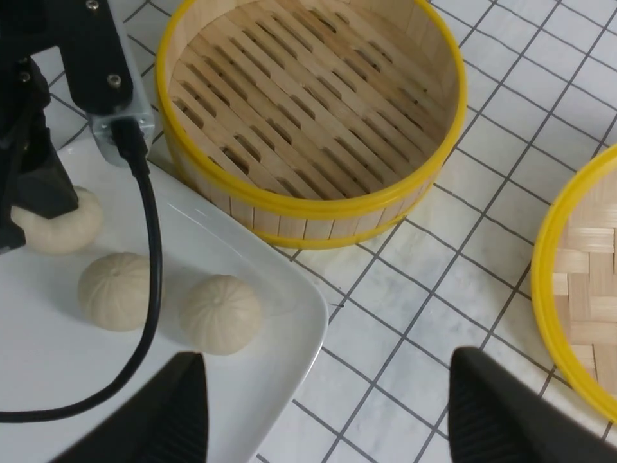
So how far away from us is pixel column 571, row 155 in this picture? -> 475 mm
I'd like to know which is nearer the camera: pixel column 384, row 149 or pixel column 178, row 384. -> Pixel column 178, row 384
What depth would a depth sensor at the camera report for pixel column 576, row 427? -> 85 mm
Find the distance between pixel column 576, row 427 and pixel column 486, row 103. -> 441 mm
